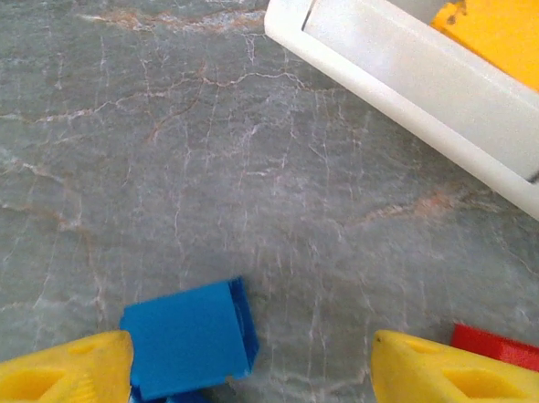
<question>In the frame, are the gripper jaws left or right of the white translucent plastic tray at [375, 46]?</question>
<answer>left</answer>
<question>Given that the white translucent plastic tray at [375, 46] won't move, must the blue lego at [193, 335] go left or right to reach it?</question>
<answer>right</answer>
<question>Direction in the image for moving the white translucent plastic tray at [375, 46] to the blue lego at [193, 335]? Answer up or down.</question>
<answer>down</answer>
